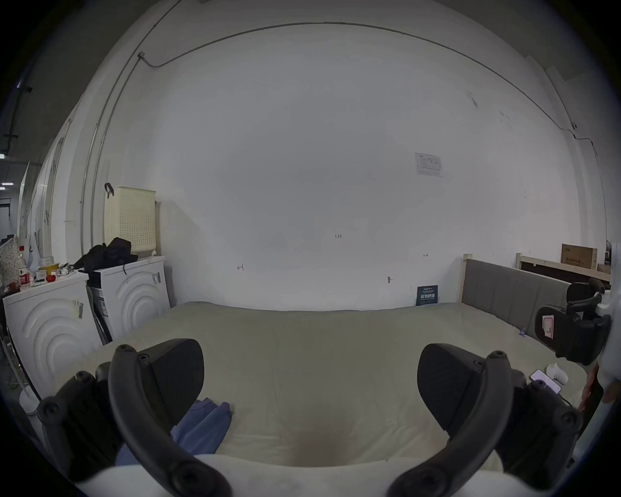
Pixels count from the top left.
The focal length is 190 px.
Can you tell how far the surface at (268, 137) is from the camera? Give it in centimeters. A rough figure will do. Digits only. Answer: 112
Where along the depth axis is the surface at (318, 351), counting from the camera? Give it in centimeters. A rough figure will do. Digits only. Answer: 69
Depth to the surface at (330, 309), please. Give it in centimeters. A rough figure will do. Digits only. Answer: 118
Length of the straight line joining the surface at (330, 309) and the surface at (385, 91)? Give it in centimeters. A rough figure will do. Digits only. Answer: 164
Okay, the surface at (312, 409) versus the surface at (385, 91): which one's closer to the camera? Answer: surface at (312, 409)
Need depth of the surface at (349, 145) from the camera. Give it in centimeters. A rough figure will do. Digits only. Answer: 110
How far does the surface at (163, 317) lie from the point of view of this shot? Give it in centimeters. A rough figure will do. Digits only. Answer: 86
